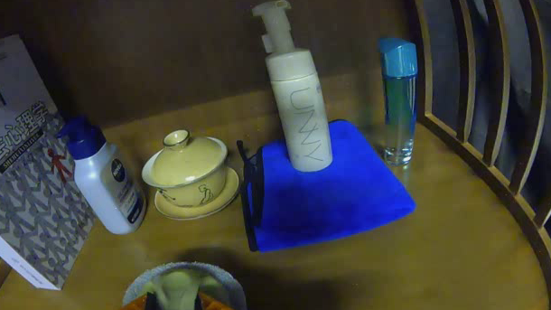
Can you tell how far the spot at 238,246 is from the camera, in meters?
0.233 meters

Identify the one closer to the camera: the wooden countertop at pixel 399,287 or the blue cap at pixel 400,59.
the wooden countertop

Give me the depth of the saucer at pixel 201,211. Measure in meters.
0.257 meters

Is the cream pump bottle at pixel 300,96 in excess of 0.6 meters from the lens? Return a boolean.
false

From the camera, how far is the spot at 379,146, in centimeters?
33.5 centimeters

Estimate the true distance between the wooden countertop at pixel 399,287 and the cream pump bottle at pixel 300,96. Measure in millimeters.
189 millimeters

